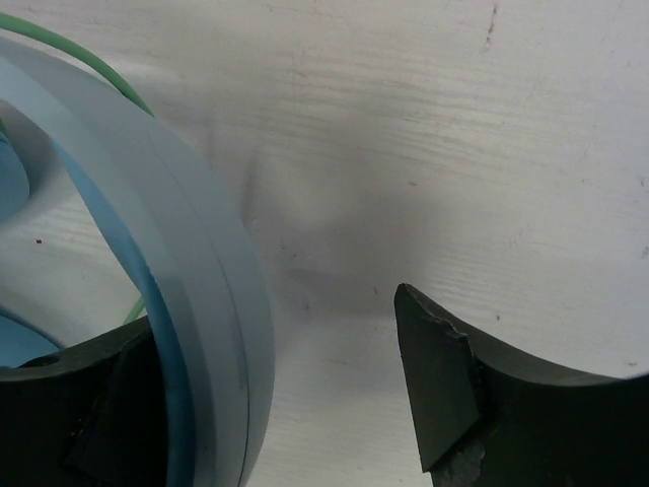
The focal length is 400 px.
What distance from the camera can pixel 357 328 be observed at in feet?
0.576

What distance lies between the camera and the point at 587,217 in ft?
0.505

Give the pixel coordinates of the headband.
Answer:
(198, 275)

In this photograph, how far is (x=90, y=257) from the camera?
177mm

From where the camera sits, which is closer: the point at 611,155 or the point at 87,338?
the point at 611,155

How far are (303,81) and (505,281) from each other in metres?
0.114

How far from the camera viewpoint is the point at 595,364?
17.1 cm

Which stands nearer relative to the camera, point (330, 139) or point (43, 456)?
point (43, 456)

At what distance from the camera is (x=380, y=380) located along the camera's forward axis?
0.182m

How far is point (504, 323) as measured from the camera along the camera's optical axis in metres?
0.169

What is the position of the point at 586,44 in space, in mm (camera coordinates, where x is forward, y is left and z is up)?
(138, -92, 72)

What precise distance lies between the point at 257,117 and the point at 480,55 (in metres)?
0.085

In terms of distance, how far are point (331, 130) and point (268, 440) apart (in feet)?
0.495

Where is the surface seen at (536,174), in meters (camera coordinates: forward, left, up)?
(0.151, -0.081, 0.029)

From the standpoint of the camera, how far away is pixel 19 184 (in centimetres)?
16.6

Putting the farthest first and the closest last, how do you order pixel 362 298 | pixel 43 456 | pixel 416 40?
pixel 362 298 > pixel 416 40 > pixel 43 456

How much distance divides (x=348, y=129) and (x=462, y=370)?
101mm

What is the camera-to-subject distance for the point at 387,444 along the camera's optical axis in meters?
0.191
